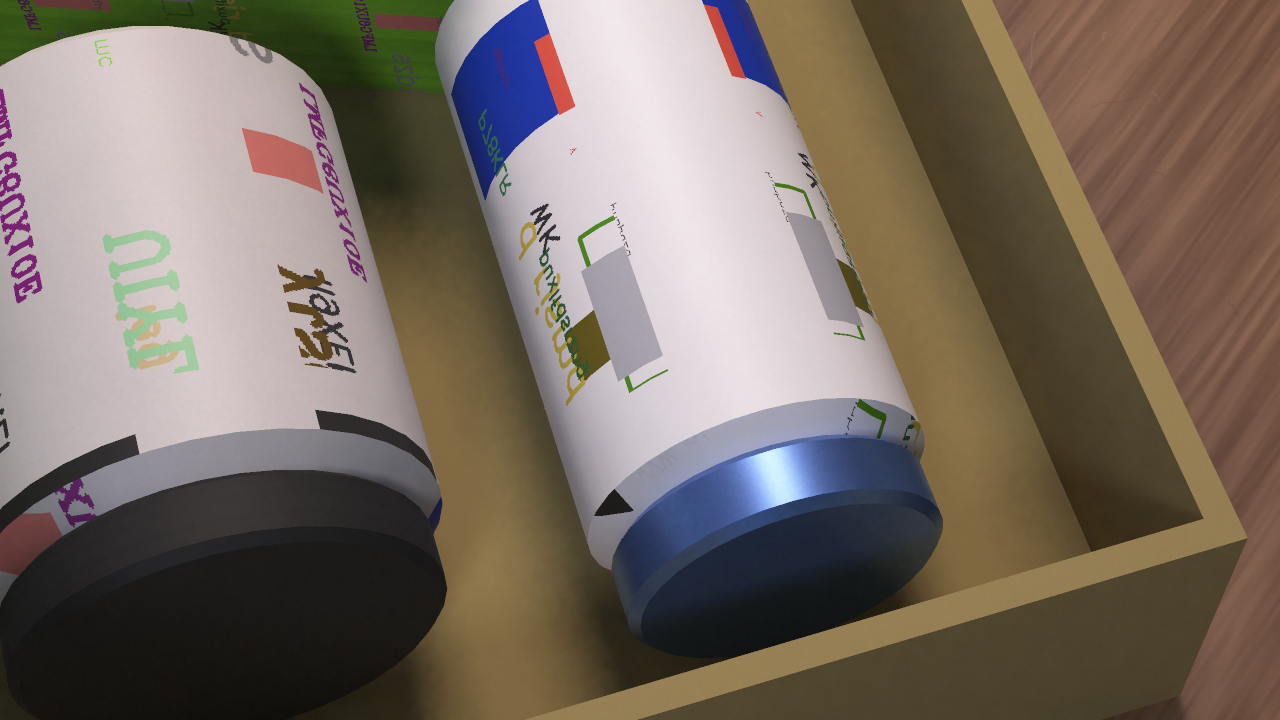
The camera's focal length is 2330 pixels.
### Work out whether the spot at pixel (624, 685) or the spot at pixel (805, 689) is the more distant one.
The spot at pixel (624, 685).

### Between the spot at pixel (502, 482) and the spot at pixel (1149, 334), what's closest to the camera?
The spot at pixel (1149, 334).

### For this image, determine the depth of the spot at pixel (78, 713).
43.9 centimeters.

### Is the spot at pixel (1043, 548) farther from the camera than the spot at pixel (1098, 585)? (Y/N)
Y.

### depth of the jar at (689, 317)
43.9 centimeters.

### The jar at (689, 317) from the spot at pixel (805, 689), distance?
7.5 centimeters.

